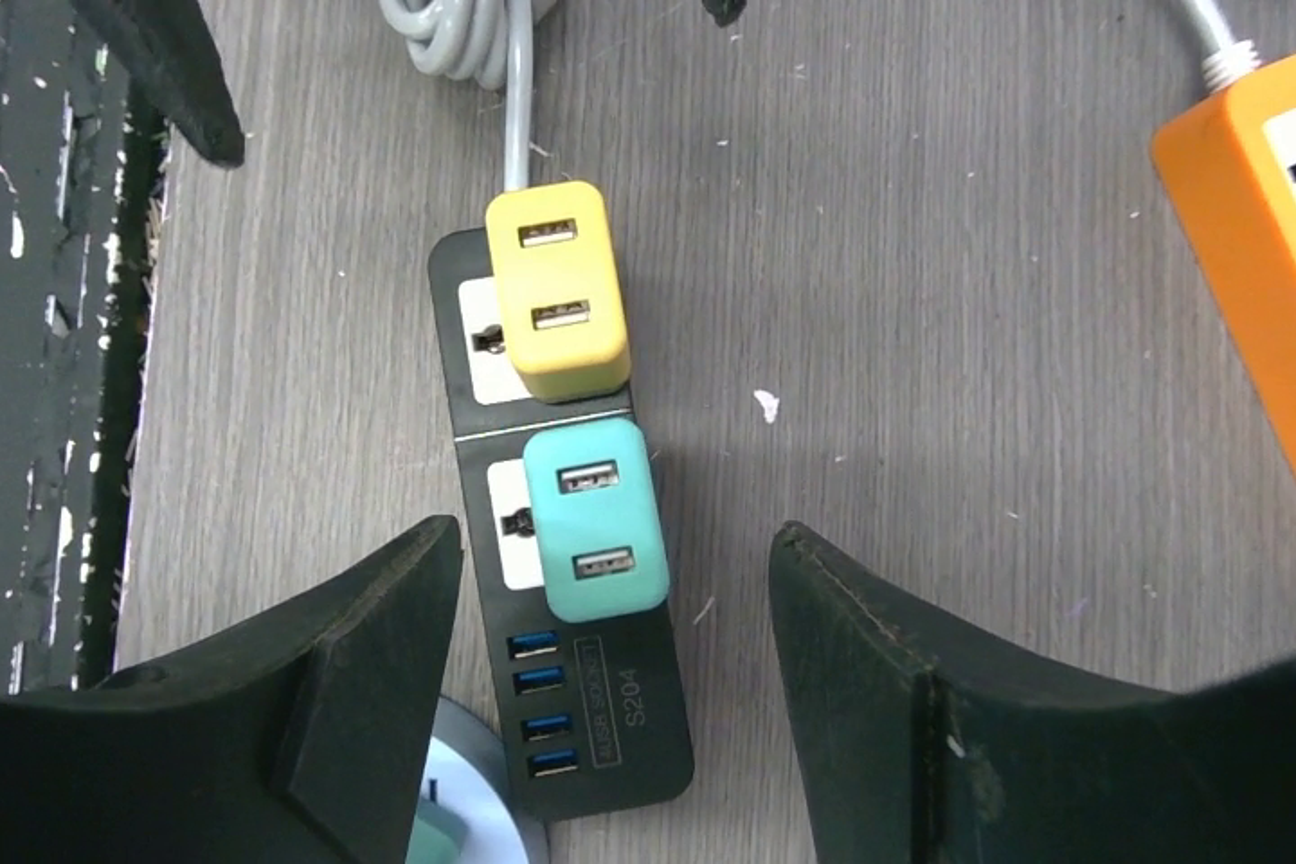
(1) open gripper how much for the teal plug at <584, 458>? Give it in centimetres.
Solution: 2.5 cm
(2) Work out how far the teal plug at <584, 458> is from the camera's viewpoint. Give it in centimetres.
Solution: 15.9 cm
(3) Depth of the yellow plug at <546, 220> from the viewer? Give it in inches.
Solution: 6.4 in
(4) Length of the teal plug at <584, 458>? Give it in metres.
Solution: 0.040 m
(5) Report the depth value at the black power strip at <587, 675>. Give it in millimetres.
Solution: 201 mm
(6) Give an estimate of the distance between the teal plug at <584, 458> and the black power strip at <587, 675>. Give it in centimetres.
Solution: 7.1 cm
